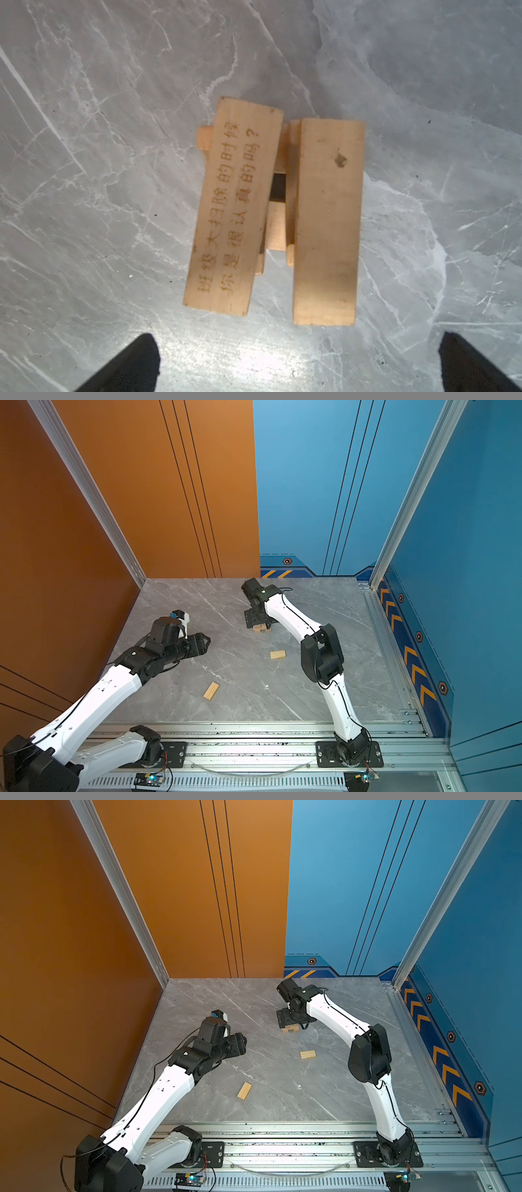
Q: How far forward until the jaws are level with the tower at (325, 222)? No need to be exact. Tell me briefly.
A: 3 centimeters or so.
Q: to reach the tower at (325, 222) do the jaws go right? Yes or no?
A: Yes.
